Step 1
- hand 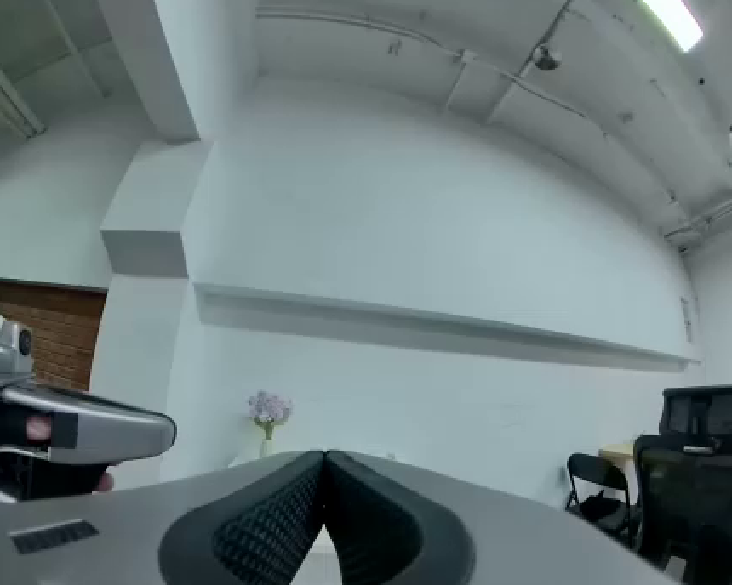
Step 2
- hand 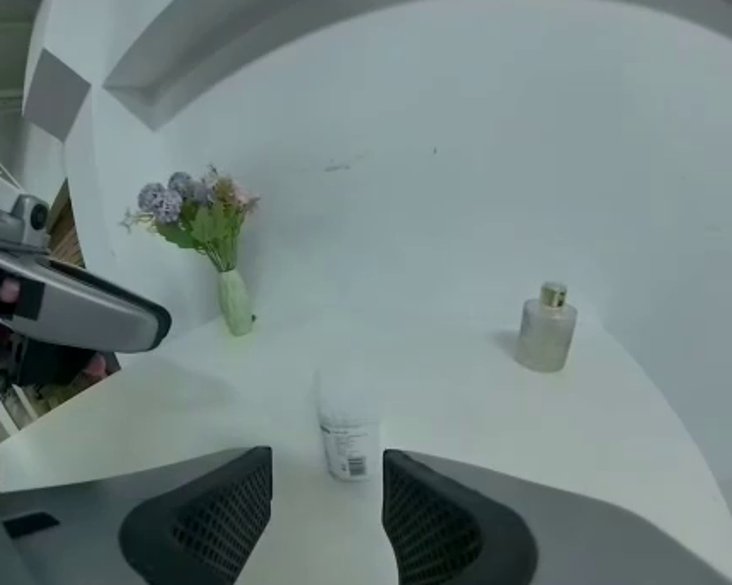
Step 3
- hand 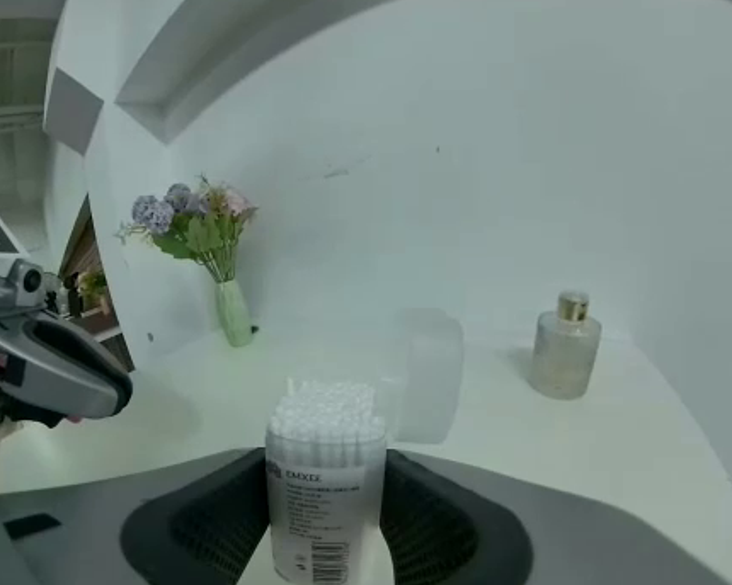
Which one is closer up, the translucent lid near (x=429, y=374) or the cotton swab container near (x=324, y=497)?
The cotton swab container, it seems.

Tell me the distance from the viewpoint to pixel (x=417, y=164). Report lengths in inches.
Maybe 15.2 in.

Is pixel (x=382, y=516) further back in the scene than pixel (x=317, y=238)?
no

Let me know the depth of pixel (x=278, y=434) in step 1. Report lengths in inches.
Its depth is about 38.7 in.

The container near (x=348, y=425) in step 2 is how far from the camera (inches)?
The camera is 6.0 in from the container near (x=348, y=425) in step 2.

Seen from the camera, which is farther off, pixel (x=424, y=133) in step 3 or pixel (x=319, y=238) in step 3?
Pixel (x=319, y=238) in step 3 is deeper.

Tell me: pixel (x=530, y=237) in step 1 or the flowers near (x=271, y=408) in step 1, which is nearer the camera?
The closer one is the flowers near (x=271, y=408) in step 1.

